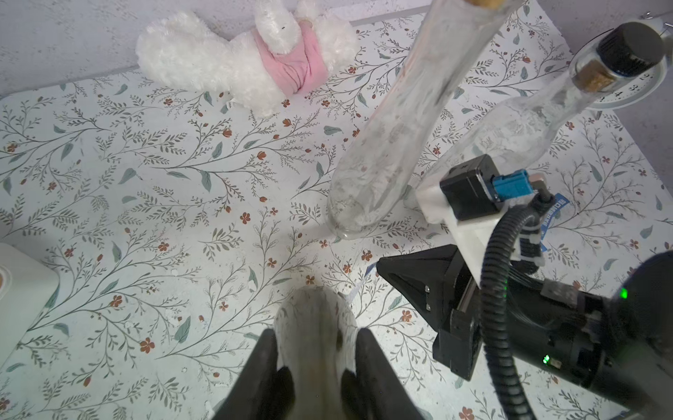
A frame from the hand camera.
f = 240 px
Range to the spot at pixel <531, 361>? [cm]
15.6 cm.
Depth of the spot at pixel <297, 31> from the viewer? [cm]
30.4 cm.
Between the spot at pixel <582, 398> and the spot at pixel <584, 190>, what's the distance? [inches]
11.5 in.
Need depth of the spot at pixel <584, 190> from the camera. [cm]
39.4 cm.
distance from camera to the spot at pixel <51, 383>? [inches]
11.8 in.
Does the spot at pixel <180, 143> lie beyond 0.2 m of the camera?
Yes.
